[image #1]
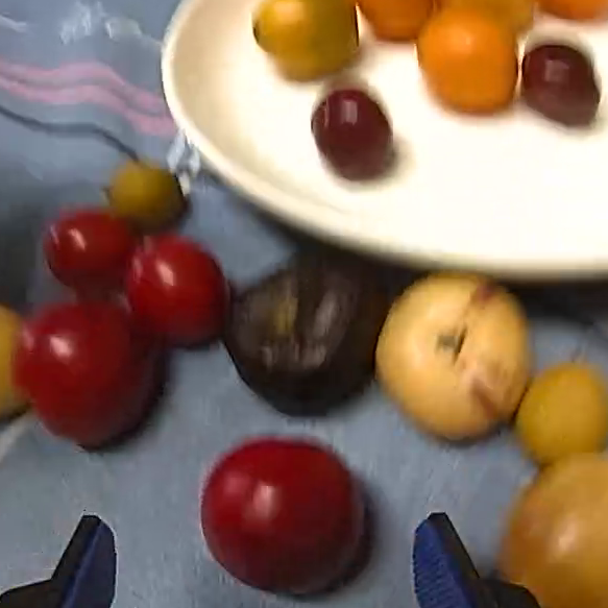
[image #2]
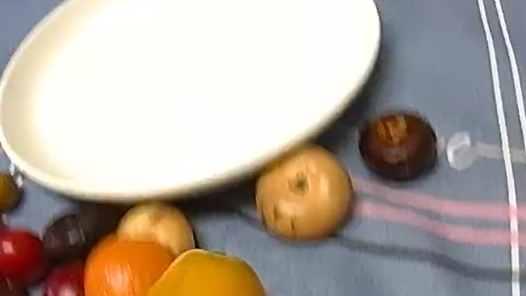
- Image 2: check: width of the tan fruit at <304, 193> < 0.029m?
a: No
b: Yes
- a
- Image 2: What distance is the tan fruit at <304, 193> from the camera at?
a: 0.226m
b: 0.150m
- a
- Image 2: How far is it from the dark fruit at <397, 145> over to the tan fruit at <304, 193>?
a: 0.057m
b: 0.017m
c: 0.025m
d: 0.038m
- a
